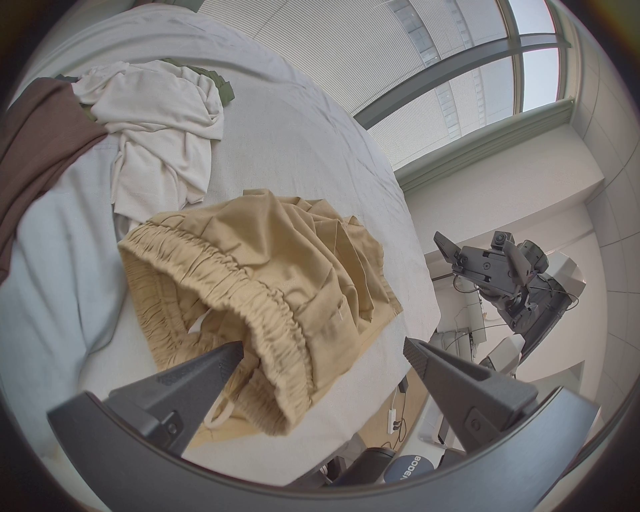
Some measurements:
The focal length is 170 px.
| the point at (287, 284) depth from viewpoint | 10.4 cm |
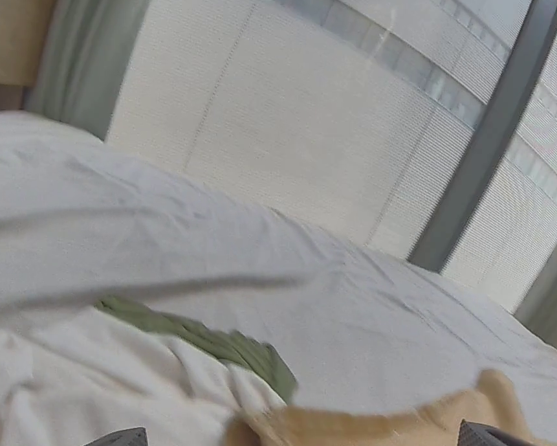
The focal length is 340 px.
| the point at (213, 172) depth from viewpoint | 113.2 cm |
